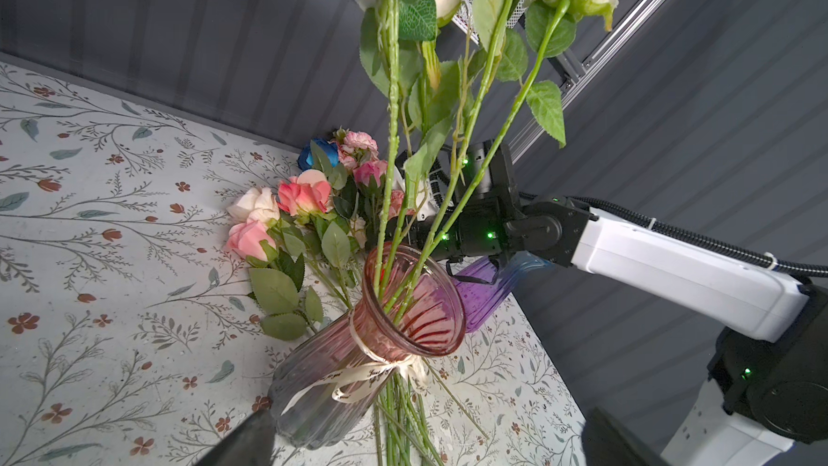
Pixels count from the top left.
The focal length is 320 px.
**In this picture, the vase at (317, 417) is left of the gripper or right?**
left

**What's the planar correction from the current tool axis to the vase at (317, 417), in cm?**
10 cm to the left / 17 cm down

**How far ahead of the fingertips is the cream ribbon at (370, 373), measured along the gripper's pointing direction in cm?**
12 cm

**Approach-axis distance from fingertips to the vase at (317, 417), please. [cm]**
13 cm

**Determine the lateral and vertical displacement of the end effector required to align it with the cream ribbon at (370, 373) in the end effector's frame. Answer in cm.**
4 cm to the left / 11 cm down

